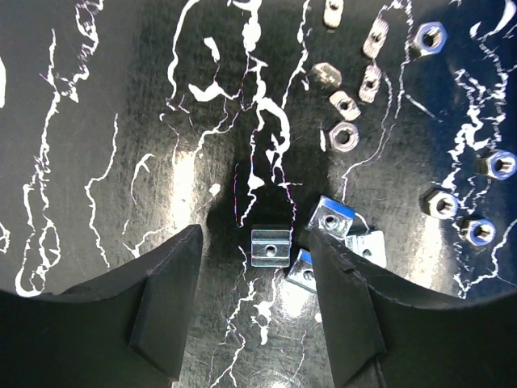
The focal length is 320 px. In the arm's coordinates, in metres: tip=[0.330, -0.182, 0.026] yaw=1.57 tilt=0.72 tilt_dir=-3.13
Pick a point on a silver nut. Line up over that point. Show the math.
Silver nut: at (430, 40)
Where the gripper would land: (256, 231)
Offset right in the image ~ 0.080 m
Offset up in the image ~ 0.092 m
Image right, in the arm's axes = (cos(yaw), sin(yaw)) = (cos(1.57), sin(1.57)) = (0.001, 1.000)
Image up, in the arm's axes = (-sin(yaw), cos(yaw)) = (-1.000, 0.001)
Move = offset right * image right + offset up * image up = 0.080 * (0.001, 1.000) + 0.092 * (-1.000, 0.001) = (-0.092, 0.080) m
Target = tip + move = (0.330, -0.182) + (-0.092, 0.080) = (0.238, -0.102) m
Distance to move = sqrt((-0.092)**2 + 0.080**2) = 0.122 m
Lined up already (within 0.02 m)? 0.122 >= 0.02, so no
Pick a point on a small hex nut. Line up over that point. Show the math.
Small hex nut: at (498, 165)
Where the gripper would land: (256, 231)
Offset right in the image ~ 0.118 m
Offset up in the image ~ 0.035 m
Image right, in the arm's axes = (cos(yaw), sin(yaw)) = (cos(1.57), sin(1.57)) = (0.001, 1.000)
Image up, in the arm's axes = (-sin(yaw), cos(yaw)) = (-1.000, 0.001)
Move = offset right * image right + offset up * image up = 0.118 * (0.001, 1.000) + 0.035 * (-1.000, 0.001) = (-0.035, 0.118) m
Target = tip + move = (0.330, -0.182) + (-0.035, 0.118) = (0.295, -0.064) m
Distance to move = sqrt((-0.035)**2 + 0.118**2) = 0.123 m
Lined up already (within 0.02 m)? 0.123 >= 0.02, so no
